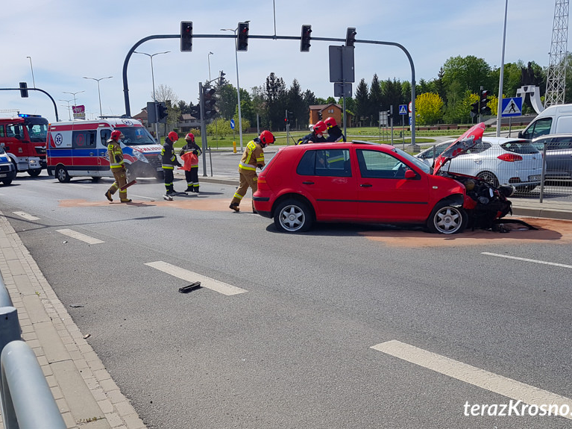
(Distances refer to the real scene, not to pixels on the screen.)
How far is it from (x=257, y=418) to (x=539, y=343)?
258cm

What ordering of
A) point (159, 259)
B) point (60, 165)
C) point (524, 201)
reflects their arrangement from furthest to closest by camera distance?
point (60, 165)
point (524, 201)
point (159, 259)

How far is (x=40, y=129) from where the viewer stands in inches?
1172

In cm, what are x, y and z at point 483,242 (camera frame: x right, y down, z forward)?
(321, 45, 877)

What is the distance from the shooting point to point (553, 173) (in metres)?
13.2

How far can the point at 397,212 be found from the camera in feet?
31.2

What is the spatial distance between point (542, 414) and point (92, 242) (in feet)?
26.7

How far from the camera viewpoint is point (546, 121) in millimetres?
17518

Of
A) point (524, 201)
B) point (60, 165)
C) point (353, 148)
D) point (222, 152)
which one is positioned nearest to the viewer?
point (353, 148)

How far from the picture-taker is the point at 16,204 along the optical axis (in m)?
16.2

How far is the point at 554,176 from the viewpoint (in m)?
13.1

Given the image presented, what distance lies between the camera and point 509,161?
1349 cm

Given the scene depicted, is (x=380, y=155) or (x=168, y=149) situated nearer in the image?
(x=380, y=155)

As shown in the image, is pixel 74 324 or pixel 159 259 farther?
pixel 159 259

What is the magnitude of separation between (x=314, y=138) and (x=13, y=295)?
7.96 meters

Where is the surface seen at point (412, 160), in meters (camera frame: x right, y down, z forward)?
(2.28, -0.98, 9.72)

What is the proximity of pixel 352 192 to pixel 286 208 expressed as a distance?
1.30 m

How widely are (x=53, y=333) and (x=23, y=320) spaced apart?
19.5 inches

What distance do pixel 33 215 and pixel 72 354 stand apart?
10358 mm

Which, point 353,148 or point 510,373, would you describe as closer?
point 510,373

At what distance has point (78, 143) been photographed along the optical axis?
23693 mm

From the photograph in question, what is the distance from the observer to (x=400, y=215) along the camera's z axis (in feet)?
31.2

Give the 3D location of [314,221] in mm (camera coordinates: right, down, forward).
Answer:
(540, 141, 10229)
